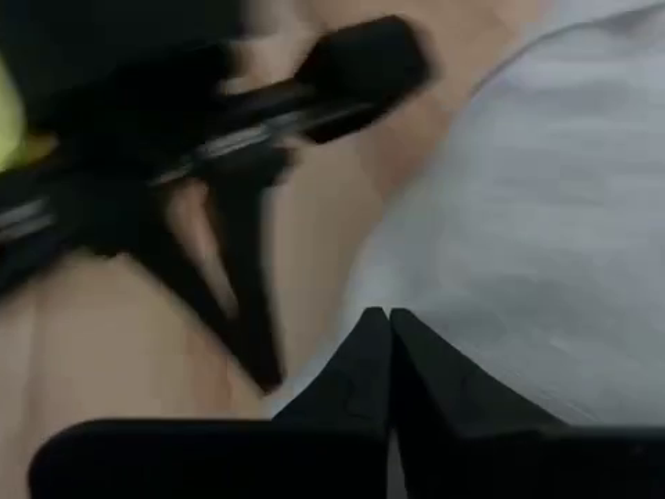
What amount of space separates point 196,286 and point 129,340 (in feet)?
0.55

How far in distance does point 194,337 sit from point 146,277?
0.232 feet

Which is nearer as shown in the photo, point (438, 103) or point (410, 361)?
point (410, 361)

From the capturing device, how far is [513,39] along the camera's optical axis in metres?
0.27

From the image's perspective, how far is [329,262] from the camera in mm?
240

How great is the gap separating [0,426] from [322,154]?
0.27 meters

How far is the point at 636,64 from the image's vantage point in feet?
0.68

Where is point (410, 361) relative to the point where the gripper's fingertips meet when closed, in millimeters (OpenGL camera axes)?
(1, 0, 31)

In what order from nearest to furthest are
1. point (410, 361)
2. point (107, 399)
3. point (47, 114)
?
point (410, 361) < point (47, 114) < point (107, 399)

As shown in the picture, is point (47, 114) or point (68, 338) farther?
point (68, 338)

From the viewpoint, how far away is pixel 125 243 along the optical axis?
4.84 inches

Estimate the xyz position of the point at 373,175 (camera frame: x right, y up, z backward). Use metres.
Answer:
(0.023, 0.042, -0.258)

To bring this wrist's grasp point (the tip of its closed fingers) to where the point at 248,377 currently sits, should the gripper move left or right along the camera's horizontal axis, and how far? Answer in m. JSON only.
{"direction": "left", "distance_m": 0.039}

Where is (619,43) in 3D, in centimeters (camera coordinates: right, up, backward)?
(14.1, 10.1, -21.8)

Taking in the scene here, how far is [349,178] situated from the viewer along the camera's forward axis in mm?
265

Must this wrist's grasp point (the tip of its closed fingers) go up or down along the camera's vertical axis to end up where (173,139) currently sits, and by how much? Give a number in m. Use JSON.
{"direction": "up", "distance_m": 0.051}

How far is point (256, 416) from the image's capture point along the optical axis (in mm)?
211

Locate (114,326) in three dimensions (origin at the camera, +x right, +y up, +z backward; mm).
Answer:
(-138, -49, -287)

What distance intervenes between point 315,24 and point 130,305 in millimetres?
264

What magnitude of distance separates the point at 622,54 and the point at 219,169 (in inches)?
7.97

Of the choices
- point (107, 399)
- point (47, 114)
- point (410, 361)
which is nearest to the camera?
point (410, 361)

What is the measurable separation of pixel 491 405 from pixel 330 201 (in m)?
0.21

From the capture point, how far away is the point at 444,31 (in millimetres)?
299

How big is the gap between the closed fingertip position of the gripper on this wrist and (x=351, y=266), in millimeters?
124

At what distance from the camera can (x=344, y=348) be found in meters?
0.08

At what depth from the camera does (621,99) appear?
20.1cm

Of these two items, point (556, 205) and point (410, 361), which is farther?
point (556, 205)
